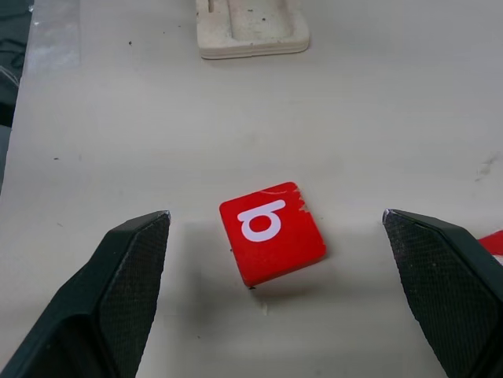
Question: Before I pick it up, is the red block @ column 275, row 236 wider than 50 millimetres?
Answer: no

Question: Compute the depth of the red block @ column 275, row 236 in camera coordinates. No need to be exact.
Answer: 104 millimetres

